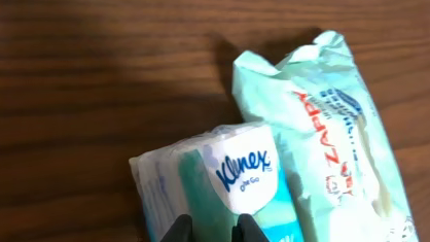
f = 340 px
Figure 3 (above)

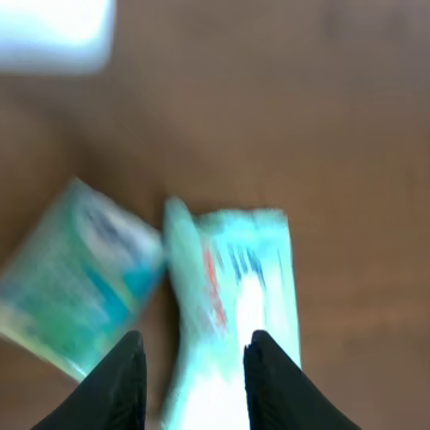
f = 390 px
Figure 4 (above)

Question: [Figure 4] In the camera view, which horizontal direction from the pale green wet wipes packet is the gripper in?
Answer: right

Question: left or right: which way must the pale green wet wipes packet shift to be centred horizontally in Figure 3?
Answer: left

